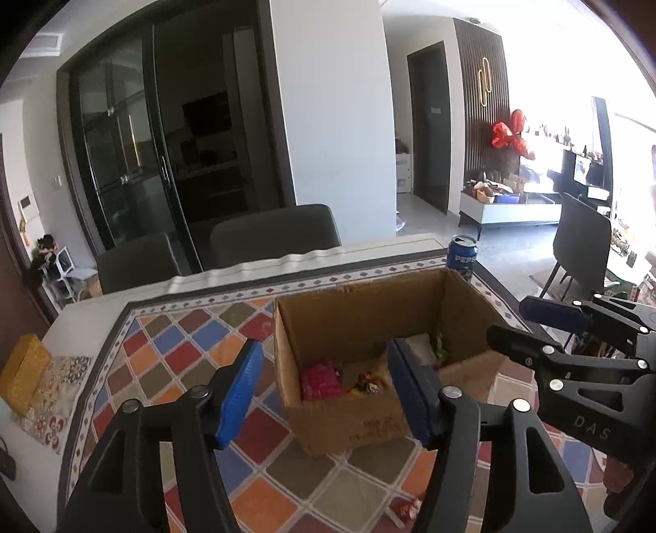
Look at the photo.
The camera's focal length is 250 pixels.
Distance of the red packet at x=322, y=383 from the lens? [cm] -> Estimated at 30.8 centimeters.
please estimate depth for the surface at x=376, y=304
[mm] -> Maybe 314 millimeters.
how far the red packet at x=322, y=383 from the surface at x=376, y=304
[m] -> 0.125 meters or so.
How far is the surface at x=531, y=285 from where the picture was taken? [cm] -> The depth is 149.2 centimeters.
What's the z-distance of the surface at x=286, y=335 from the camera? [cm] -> About 31.6 centimeters from the camera.
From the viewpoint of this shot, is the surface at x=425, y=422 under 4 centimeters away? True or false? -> False.
